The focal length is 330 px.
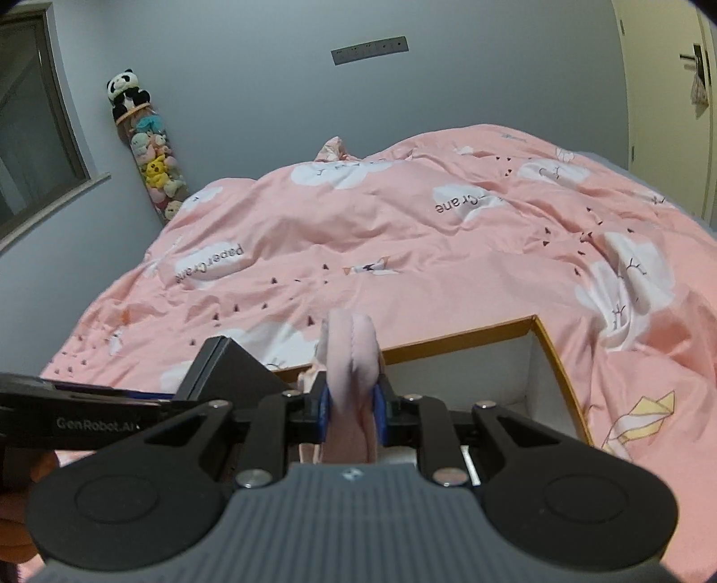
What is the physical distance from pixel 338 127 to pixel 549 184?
4.953 feet

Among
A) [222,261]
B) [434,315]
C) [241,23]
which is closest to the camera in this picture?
[434,315]

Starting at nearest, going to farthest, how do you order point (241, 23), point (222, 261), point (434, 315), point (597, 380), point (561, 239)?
point (597, 380)
point (434, 315)
point (561, 239)
point (222, 261)
point (241, 23)

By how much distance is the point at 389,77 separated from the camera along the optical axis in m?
1.612

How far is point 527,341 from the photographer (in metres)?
0.228

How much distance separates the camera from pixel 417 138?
3.559 feet

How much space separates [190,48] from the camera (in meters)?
1.471

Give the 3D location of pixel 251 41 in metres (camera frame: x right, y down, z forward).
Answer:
(-0.603, -1.542, 1.481)

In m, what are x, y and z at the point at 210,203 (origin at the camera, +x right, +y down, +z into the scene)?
(-0.461, -0.316, 0.987)

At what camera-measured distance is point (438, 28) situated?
4.563 ft

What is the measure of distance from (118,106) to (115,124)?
126 mm

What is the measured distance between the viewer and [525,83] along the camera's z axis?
4.886 feet

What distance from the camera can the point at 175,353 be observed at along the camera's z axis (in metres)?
0.477

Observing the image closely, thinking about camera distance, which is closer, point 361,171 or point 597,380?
point 597,380

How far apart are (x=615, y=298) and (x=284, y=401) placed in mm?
401

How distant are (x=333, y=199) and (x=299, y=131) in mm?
1457

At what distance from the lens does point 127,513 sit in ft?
0.130

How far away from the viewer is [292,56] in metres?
1.554

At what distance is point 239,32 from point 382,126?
3.540 ft

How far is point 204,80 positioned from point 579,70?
92.17 inches

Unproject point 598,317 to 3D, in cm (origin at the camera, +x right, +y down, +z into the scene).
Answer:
(26.5, 1.7, 29.2)

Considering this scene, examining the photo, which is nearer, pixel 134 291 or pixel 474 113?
pixel 134 291

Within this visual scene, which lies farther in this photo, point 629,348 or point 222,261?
point 222,261
